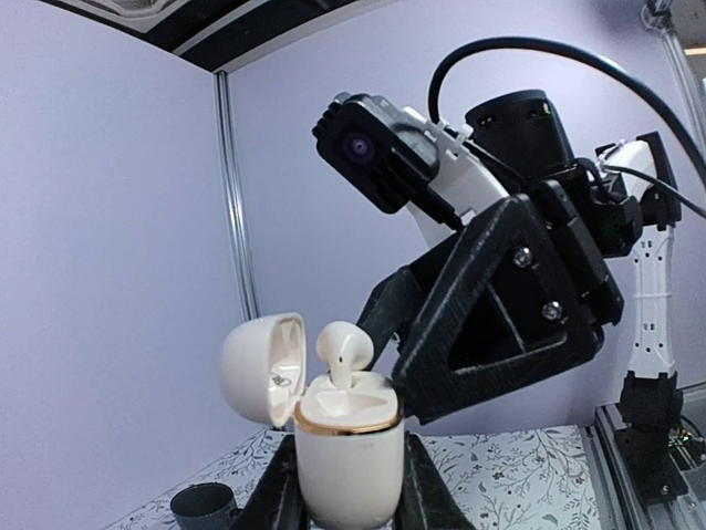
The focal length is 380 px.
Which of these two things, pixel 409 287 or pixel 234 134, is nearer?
pixel 409 287

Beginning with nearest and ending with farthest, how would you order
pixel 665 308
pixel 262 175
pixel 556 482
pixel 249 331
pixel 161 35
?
pixel 249 331
pixel 665 308
pixel 556 482
pixel 262 175
pixel 161 35

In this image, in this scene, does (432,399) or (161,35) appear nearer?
(432,399)

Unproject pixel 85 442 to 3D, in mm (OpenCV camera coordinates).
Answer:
(-428, 286, 456)

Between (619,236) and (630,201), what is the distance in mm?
29

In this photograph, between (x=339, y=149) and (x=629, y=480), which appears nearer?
(x=339, y=149)

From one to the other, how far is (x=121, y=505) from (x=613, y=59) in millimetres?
1206

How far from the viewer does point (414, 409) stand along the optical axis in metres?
0.09

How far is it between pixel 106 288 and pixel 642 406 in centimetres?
82.9

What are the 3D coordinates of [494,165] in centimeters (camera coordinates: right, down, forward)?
(7.8, -5.5, 19.3)

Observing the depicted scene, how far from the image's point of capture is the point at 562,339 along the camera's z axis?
112 millimetres

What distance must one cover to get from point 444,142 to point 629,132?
0.63m

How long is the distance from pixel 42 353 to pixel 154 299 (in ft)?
0.82

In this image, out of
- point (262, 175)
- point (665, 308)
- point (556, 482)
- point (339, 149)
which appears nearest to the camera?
point (339, 149)

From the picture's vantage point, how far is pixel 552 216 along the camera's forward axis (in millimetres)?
131

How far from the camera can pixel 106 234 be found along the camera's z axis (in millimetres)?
567

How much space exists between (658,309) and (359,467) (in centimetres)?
48.6

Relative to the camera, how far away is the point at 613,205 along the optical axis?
0.21m

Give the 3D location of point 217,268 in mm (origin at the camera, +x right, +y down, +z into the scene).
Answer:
(-308, 8, 823)

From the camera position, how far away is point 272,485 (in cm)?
6.9

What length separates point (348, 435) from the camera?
0.199 feet

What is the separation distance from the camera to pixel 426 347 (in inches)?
3.68

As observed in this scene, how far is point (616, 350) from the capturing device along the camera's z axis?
0.58 metres
